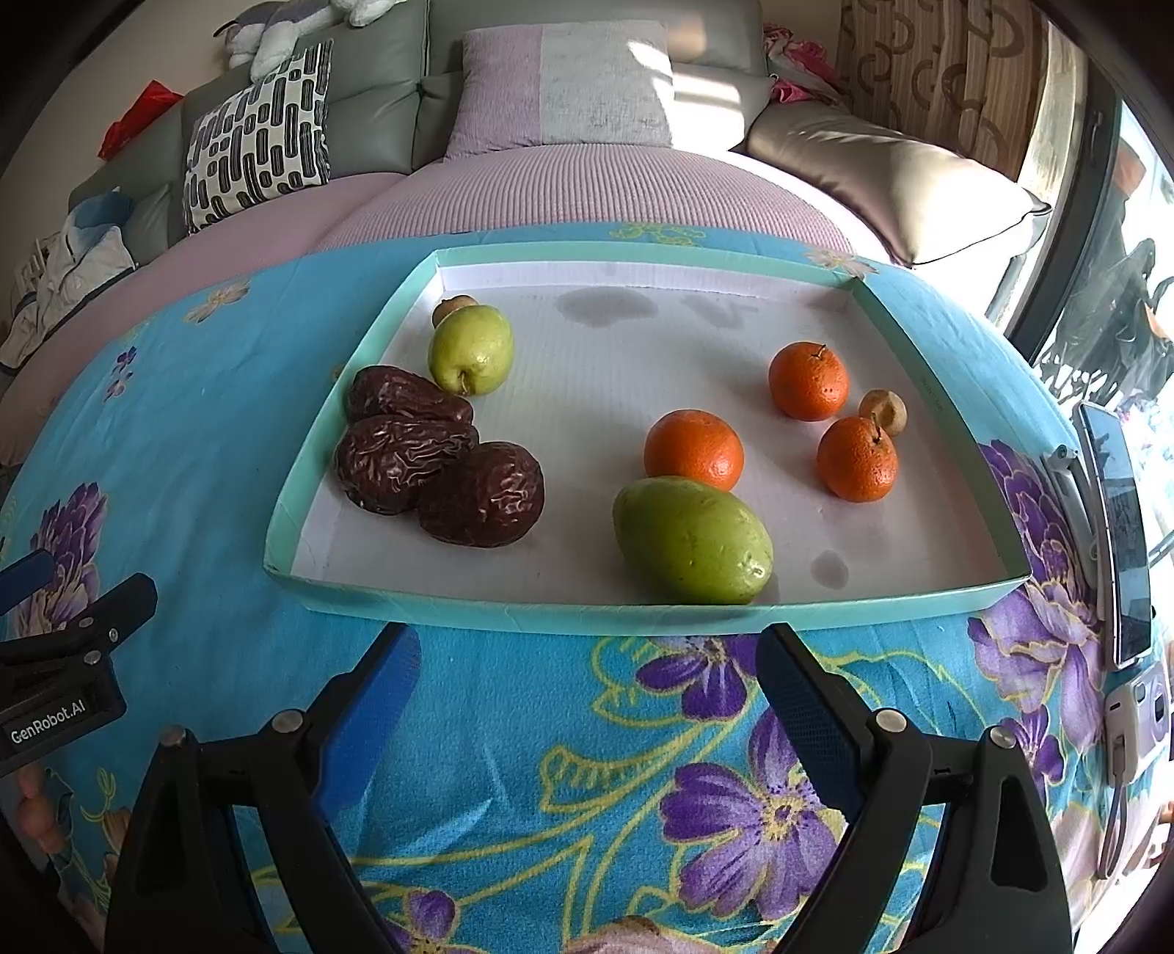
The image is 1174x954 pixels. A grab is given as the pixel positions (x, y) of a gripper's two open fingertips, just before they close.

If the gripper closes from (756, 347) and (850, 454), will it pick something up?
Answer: No

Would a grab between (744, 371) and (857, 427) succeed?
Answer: Yes

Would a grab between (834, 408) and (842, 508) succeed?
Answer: No

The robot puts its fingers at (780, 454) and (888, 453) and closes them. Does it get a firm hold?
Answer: Yes

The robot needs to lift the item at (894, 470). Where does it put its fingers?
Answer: [[795, 436], [900, 515]]

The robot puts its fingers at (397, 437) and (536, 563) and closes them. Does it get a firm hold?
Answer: No

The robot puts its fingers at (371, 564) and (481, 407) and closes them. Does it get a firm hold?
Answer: No

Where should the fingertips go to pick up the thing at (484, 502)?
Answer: [[403, 558], [491, 425]]

